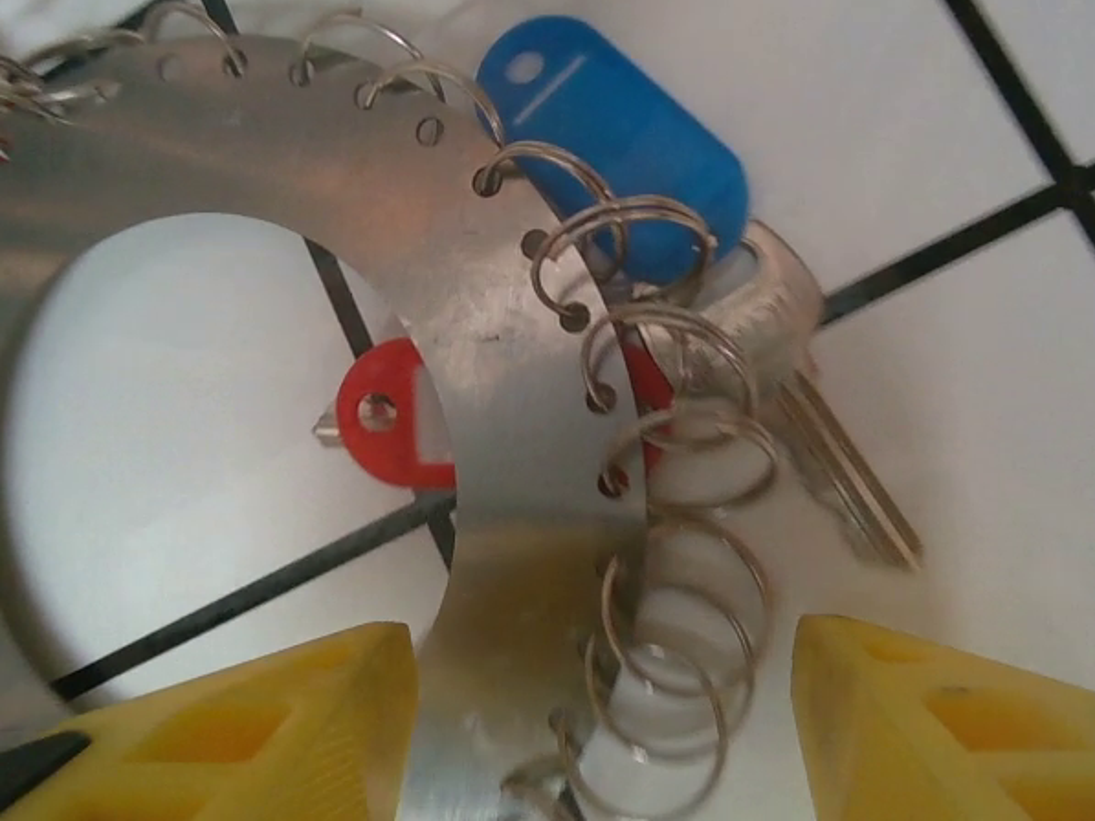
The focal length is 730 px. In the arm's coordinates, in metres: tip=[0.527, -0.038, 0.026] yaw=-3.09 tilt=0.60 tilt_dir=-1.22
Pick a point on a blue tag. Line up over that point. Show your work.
Blue tag: at (615, 125)
Where the gripper would land: (613, 641)
Gap right in the image ≈ 0.003 m
Gap up in the image ≈ 0.073 m
Image right, in the arm's axes = (cos(yaw), sin(yaw)) = (cos(-3.09), sin(-3.09)) = (-0.999, -0.052)
Image up, in the arm's axes = (-sin(yaw), cos(yaw)) = (0.052, -0.999)
Move = gap right × image right + gap up × image up = 0.003 × (-0.999, -0.052) + 0.073 × (0.052, -0.999) = (0.001, -0.073) m
Goal = tip + move = (0.527, -0.038) + (0.001, -0.073) = (0.528, -0.111) m
Length of the move = √(0.001² + (-0.073)²) = 0.073 m
Lined up before the move (within 0.02 m)? 0.073 ≥ 0.02, so no
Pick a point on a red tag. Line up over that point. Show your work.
Red tag: at (389, 422)
Where the gripper would land: (613, 641)
Gap right in the image ≈ -0.032 m
Gap up in the image ≈ 0.032 m
Image right, in the arm's axes = (cos(yaw), sin(yaw)) = (cos(-3.09), sin(-3.09)) = (-0.999, -0.052)
Image up, in the arm's axes = (-sin(yaw), cos(yaw)) = (0.052, -0.999)
Move = gap right × image right + gap up × image up = -0.032 × (-0.999, -0.052) + 0.032 × (0.052, -0.999) = (0.034, -0.030) m
Goal = tip + move = (0.527, -0.038) + (0.034, -0.030) = (0.561, -0.068) m
Length of the move = √(0.034² + (-0.030)²) = 0.045 m
Lined up before the move (within 0.02 m)? 0.045 ≥ 0.02, so no
